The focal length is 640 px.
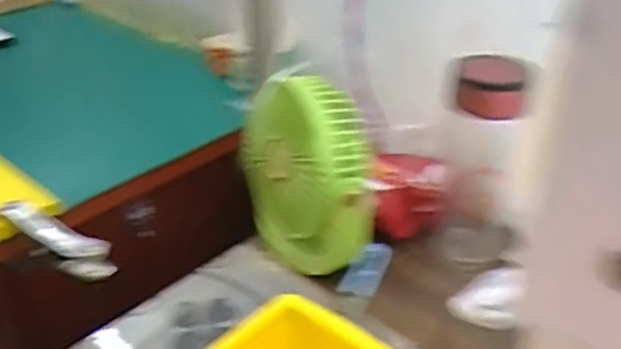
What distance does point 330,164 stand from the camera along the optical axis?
21.00 inches

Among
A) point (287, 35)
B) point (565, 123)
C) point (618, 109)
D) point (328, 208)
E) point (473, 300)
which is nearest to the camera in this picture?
point (618, 109)

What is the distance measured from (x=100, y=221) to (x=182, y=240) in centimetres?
14.3

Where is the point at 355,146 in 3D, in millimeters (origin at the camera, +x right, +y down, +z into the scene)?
(38, -23, 547)

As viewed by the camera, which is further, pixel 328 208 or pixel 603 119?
pixel 328 208

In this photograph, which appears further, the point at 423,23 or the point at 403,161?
the point at 403,161

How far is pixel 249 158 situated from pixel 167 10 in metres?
0.709

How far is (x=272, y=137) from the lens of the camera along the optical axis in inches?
23.47

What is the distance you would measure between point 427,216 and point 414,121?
119 mm

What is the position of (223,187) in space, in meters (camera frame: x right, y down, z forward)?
(-0.101, 0.015, 0.746)

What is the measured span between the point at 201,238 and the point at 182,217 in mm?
66

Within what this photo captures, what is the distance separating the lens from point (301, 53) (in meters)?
0.753

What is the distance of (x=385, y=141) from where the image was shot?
731 mm

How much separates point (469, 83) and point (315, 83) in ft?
0.428

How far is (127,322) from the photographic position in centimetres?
57.2

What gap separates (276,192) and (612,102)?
415 millimetres

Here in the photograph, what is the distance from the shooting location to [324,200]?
1.754 ft

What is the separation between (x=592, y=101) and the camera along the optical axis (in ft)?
0.730

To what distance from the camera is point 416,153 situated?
29.41 inches

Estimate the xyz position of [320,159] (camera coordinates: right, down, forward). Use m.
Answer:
(0.008, -0.013, 0.536)

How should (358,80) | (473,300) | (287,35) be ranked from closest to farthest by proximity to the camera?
(473,300) < (358,80) < (287,35)

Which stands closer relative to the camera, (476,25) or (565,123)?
(565,123)

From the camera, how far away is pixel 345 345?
49.4 cm
